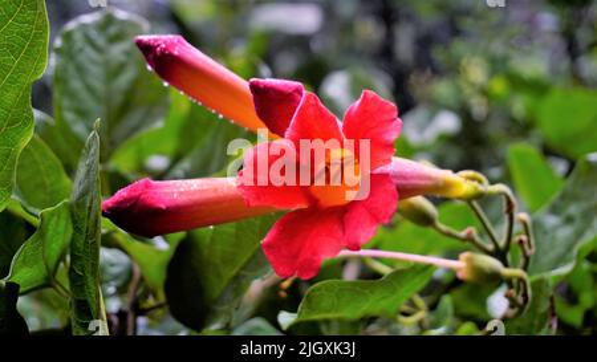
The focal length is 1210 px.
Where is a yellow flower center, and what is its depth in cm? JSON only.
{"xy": [336, 178], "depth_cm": 36.0}
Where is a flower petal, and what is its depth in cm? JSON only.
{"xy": [304, 241], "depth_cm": 34.4}
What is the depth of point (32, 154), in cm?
41.5
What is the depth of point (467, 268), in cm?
40.8
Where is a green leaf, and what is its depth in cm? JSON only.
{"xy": [85, 239], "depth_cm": 34.2}
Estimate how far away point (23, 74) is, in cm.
34.5
